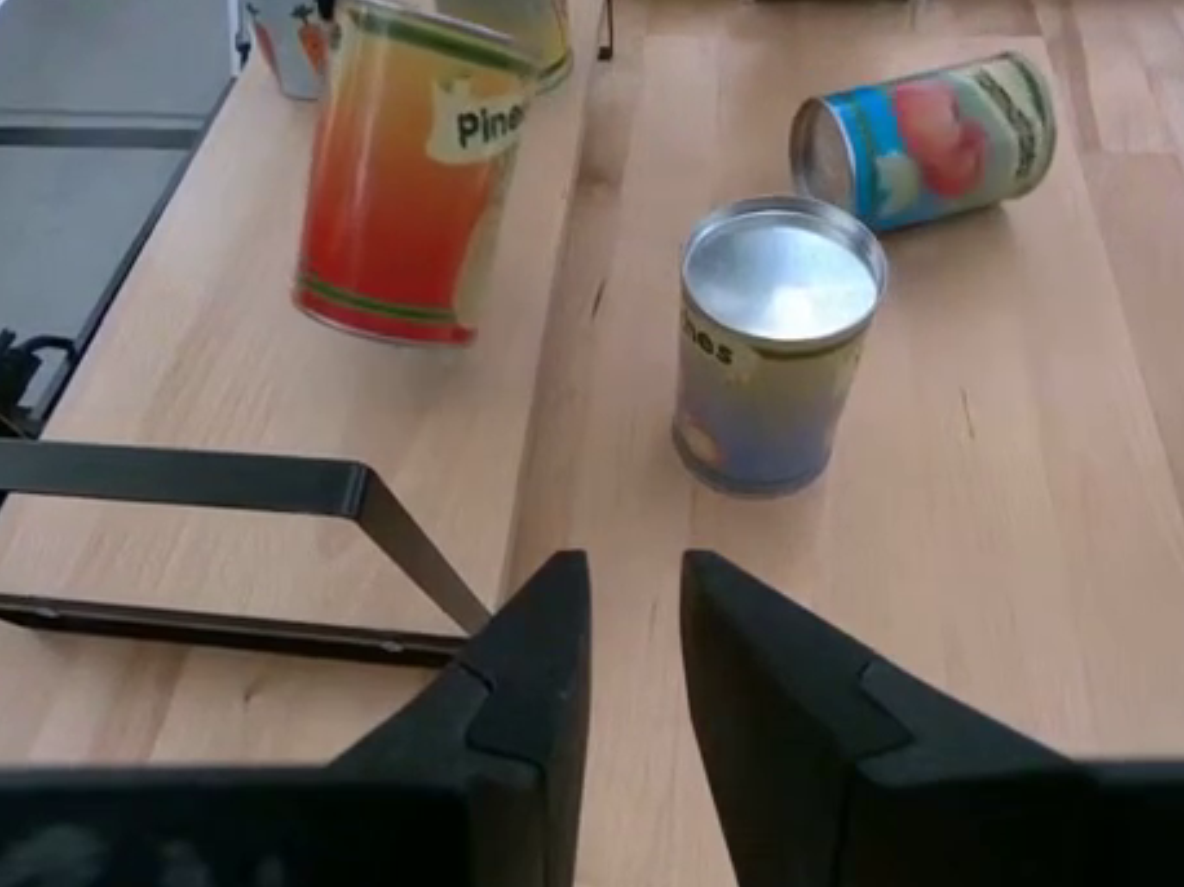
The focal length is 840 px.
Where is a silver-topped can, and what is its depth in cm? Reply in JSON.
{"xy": [782, 254], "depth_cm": 28.4}
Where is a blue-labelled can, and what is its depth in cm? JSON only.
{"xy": [919, 148], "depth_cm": 35.6}
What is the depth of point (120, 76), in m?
2.004
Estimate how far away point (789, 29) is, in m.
0.522
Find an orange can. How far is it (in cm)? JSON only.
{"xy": [430, 73], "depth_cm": 24.4}
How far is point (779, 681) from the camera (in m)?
0.073
